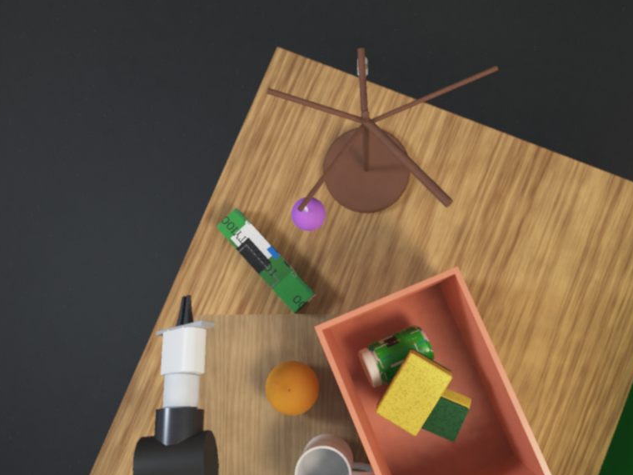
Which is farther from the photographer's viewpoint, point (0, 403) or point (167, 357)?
point (0, 403)

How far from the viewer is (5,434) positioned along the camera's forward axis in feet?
6.599

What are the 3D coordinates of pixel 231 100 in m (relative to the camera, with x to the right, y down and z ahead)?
(-0.250, -0.405, 2.081)

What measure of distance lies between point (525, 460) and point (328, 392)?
31.0cm

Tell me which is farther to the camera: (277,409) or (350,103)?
(350,103)

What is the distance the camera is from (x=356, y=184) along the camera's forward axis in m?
1.135

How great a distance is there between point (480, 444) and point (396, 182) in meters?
0.427

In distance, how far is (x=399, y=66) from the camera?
2.055 m

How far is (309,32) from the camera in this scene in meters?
2.088

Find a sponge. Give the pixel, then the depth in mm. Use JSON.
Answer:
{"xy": [413, 392], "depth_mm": 978}

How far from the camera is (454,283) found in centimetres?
94.4

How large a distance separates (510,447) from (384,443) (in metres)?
0.193

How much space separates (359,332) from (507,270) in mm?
255

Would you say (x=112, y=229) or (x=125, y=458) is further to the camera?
(x=112, y=229)

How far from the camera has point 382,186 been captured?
3.712 ft

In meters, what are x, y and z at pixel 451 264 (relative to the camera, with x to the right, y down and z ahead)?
(0.215, 0.043, 1.122)

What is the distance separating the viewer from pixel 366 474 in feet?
3.289

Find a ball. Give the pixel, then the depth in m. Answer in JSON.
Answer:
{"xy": [310, 216], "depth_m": 0.860}

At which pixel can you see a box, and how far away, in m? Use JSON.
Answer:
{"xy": [266, 261], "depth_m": 1.107}

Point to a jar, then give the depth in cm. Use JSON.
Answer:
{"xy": [392, 354], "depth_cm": 102.7}

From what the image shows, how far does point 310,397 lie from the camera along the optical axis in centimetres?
105.1
